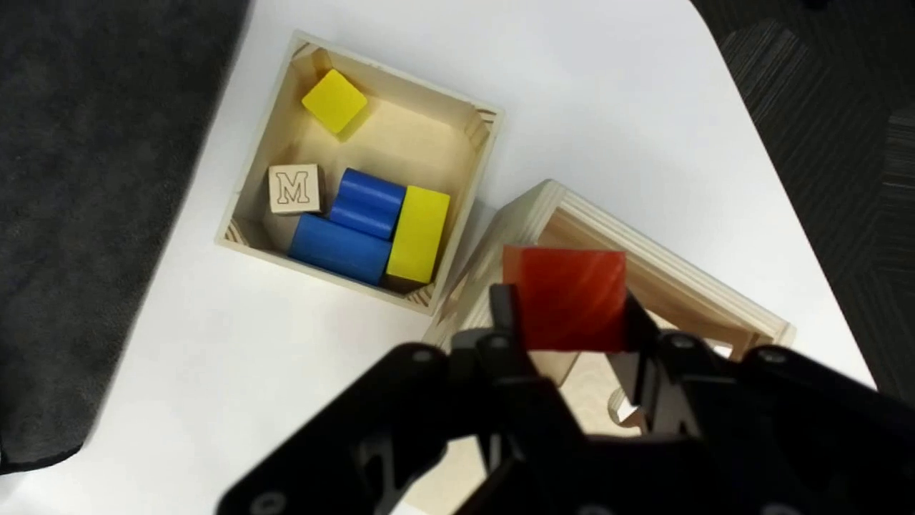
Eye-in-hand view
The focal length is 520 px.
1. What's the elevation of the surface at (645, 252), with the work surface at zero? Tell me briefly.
Its height is 13.9 cm.
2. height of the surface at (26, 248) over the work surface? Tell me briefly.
It's 0.0 cm up.
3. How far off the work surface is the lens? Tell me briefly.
It's 37.1 cm up.
